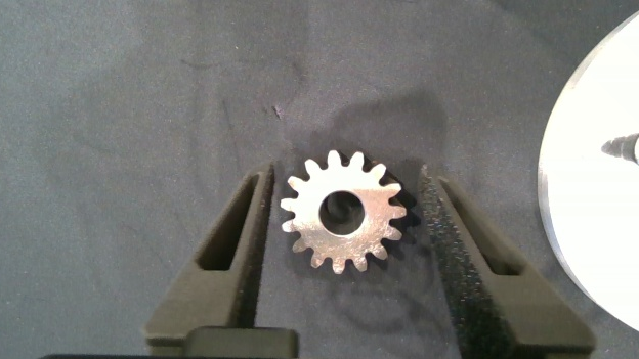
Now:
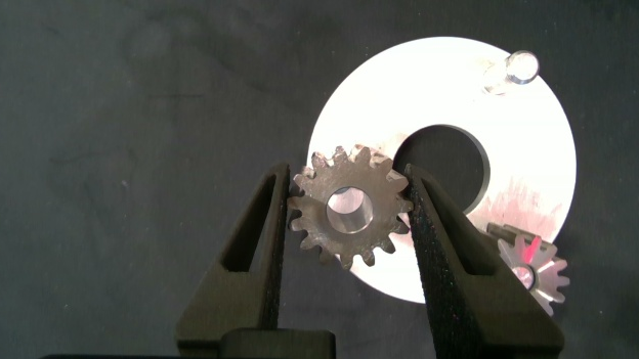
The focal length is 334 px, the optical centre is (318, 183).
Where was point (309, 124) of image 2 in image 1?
[560, 68]
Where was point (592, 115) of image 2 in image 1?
out of view
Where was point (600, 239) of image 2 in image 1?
out of view
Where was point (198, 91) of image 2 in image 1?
out of view
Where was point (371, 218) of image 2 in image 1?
moved
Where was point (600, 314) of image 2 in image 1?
out of view
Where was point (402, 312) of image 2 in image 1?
[623, 347]
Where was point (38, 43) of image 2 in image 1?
out of view
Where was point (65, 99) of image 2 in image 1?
out of view
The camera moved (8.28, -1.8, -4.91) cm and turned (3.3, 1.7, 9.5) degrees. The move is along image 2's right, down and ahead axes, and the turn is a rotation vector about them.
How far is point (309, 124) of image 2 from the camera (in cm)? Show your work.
Same point in image 1: (560, 68)
Lens distortion: small
Without the rotation = (560, 68) rotated by (-3.3, -1.7, -9.5) degrees = (521, 55)
Parallax in x = 521 − 309 = 212 px
Pixels from centre = 521 − 318 = 203 px
Depth = (focal length × move right − pixels from centre × move ahead) / parallax = (334 × 8.28 − 203 × (-4.91)) / 212 = (2765.52 − (-996.73)) / 212 = 3762.25 / 212 = 17.7 cm
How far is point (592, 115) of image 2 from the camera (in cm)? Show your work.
Same point in image 1: out of view, so can't triangulate
Depth ≈ 17.3 cm
